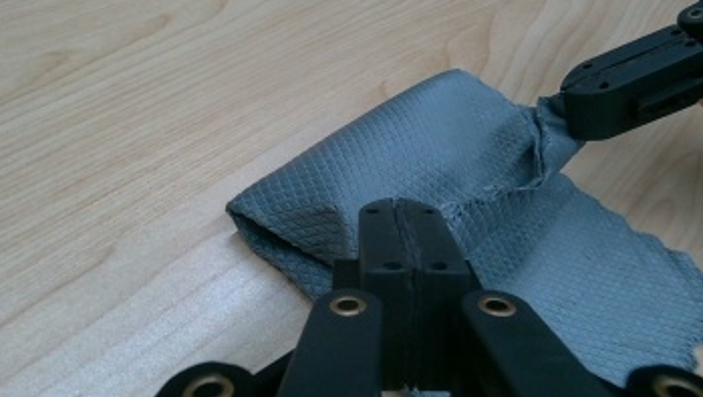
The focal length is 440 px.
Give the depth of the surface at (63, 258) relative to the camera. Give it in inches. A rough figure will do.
5 inches.
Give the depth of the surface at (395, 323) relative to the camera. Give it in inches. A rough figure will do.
3 inches.
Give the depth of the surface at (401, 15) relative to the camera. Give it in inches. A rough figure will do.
10 inches.
